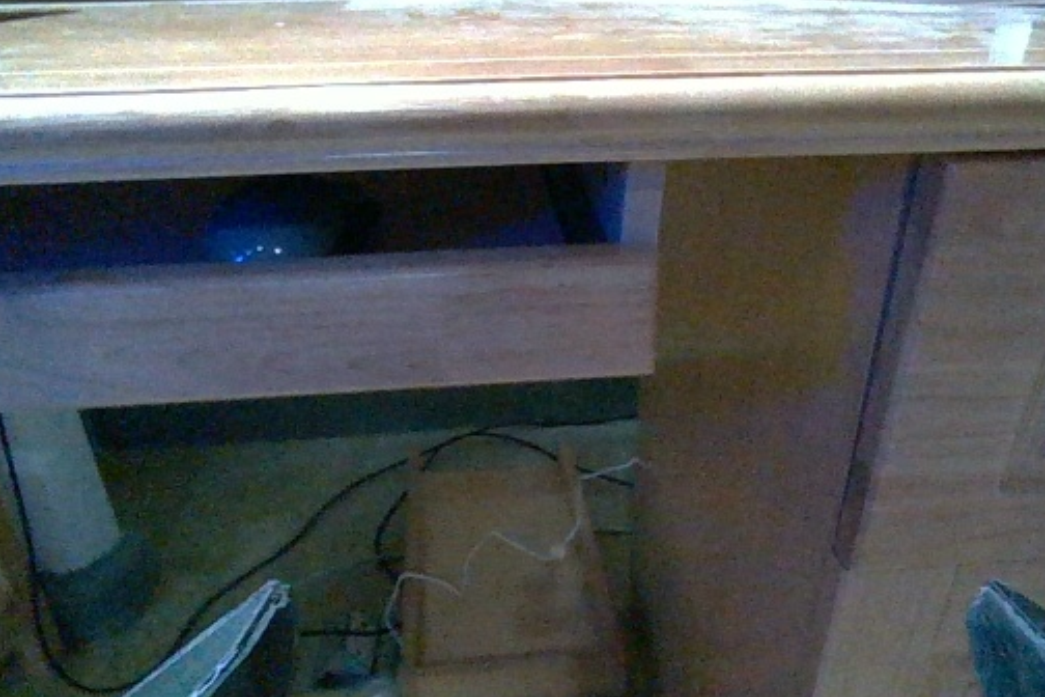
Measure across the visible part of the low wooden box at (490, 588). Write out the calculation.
Physical size ~ 26.9 cm
Opposite edges: (402, 597), (606, 578)
Apparent size = sqrt((606 - 402)**2 + (597 - 578)**2) = 205 px
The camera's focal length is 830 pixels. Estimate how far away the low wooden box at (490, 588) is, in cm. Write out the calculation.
Depth = focal length * physical size / apparent size = 830 * 26.9 / 205 = 108.9 cm
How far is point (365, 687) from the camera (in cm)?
104.3
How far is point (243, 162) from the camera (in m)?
0.266
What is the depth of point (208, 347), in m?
0.301
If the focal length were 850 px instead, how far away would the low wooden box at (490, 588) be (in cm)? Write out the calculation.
Depth = focal length * physical size / apparent size = 850 * 26.9 / 205 = 111.5 cm
